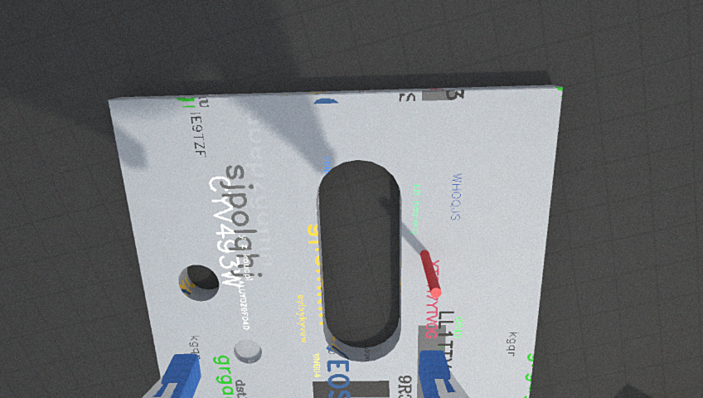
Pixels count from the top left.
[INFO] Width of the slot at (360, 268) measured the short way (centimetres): 3.9
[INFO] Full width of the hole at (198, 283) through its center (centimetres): 2.0
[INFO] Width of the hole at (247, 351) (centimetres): 1.5
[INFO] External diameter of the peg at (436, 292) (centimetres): 0.4
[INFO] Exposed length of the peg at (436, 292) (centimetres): 3.7
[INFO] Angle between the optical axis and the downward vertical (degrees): 18
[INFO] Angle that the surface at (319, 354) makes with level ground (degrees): 0
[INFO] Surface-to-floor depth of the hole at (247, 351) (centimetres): 0.3
